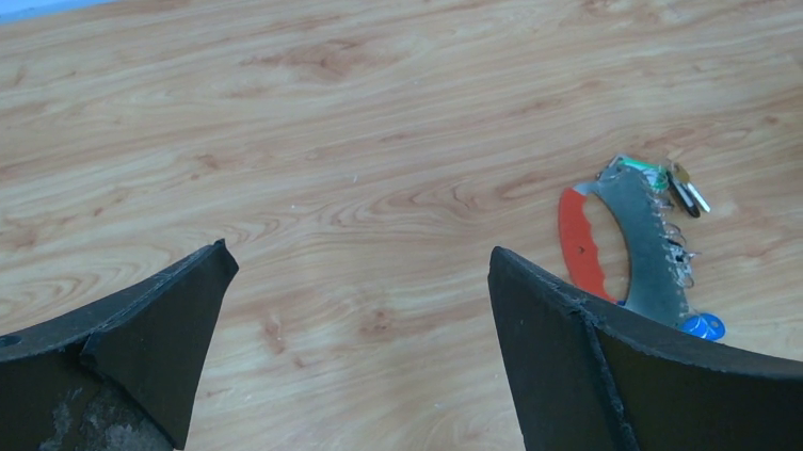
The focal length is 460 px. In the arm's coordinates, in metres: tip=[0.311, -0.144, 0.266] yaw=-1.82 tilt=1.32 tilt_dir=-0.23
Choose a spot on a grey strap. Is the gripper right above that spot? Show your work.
Grey strap: at (647, 246)
Going straight down, the gripper lands at: (371, 350)
Error right in the image ≈ 0.238 m
Error up in the image ≈ 0.085 m
Image right, in the arm's axes = (cos(yaw), sin(yaw)) = (cos(-1.82), sin(-1.82)) = (-0.247, -0.969)
Image up, in the arm's axes = (-sin(yaw), cos(yaw)) = (0.969, -0.247)
Move = error right · image right + error up · image up = 0.238 · (-0.247, -0.969) + 0.085 · (0.969, -0.247) = (0.024, -0.252) m
New position = tip + move = (0.311, -0.144) + (0.024, -0.252) = (0.335, -0.396) m
Length of the move = √(0.024² + (-0.252)²) = 0.253 m
Lined up (within 0.02 m)? 0.253 ≥ 0.02, so no
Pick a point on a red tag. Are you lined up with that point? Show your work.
Red tag: at (581, 246)
Going straight down, the gripper lands at: (371, 350)
Error right in the image ≈ 0.185 m
Error up in the image ≈ 0.088 m
Image right, in the arm's axes = (cos(yaw), sin(yaw)) = (cos(-1.82), sin(-1.82)) = (-0.247, -0.969)
Image up, in the arm's axes = (-sin(yaw), cos(yaw)) = (0.969, -0.247)
Move = error right · image right + error up · image up = 0.185 · (-0.247, -0.969) + 0.088 · (0.969, -0.247) = (0.040, -0.201) m
New position = tip + move = (0.311, -0.144) + (0.040, -0.201) = (0.351, -0.345) m
Length of the move = √(0.040² + (-0.201)²) = 0.205 m
Lined up (within 0.02 m)? 0.205 ≥ 0.02, so no
